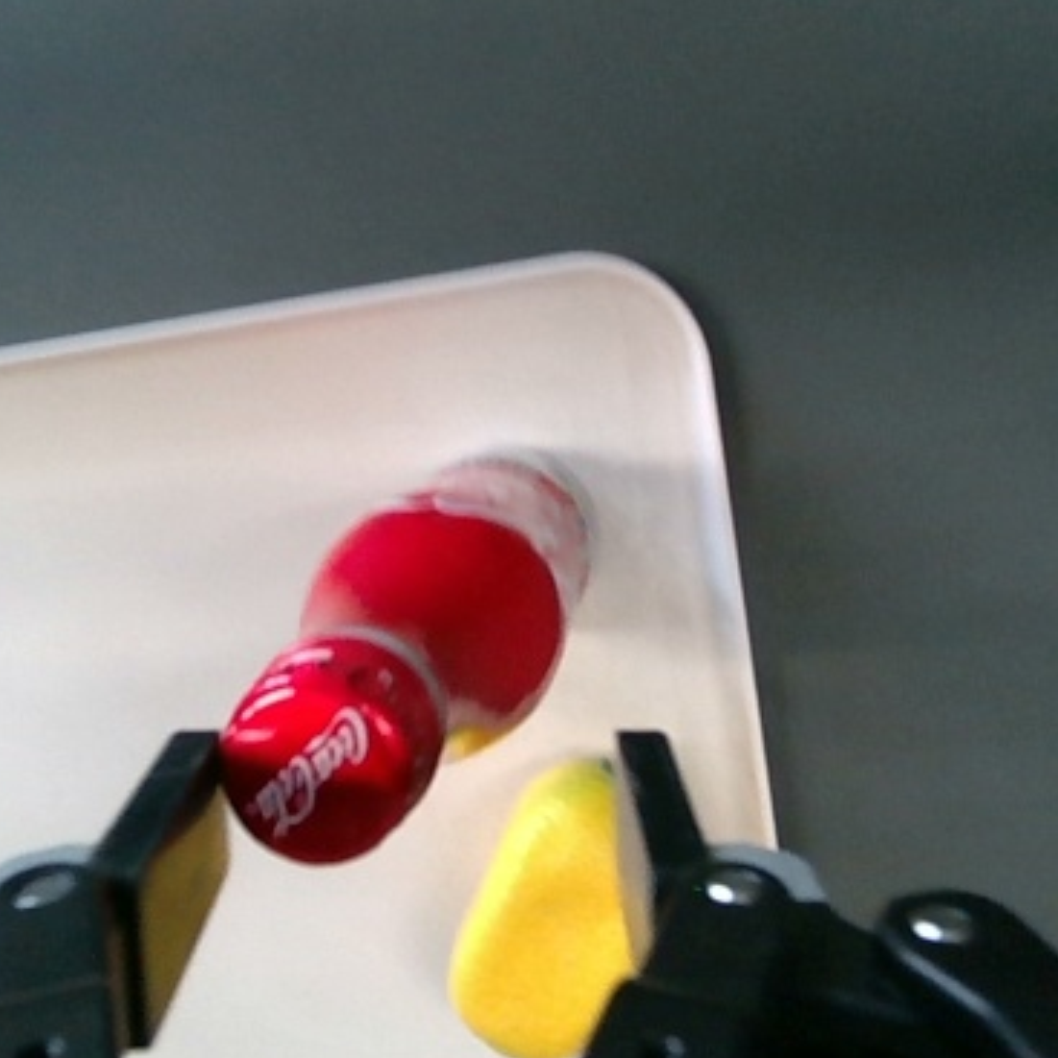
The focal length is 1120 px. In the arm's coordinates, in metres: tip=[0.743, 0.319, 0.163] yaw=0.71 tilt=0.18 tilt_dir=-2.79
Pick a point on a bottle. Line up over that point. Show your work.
Bottle: pixel (439, 609)
Going straight down, the gripper lands at: (404, 783)
Error right in the picture: about -0.003 m
Error up in the picture: about 0.015 m
Picture right, in the arm's axes = (cos(yaw), sin(yaw)) = (cos(0.71), sin(0.71)) = (0.758, 0.652)
Picture up, in the arm's axes = (-sin(yaw), cos(yaw)) = (-0.652, 0.758)
Move = error right * picture right + error up * picture up = -0.003 * (0.758, 0.652) + 0.015 * (-0.652, 0.758) = (-0.012, 0.009) m
Target = tip + move = (0.743, 0.319) + (-0.012, 0.009) = (0.731, 0.328) m
Length of the move = sqrt((-0.012)^2 + 0.009^2) = 0.015 m
Lined up already (within 0.02 m)? 0.015 < 0.02, so yes
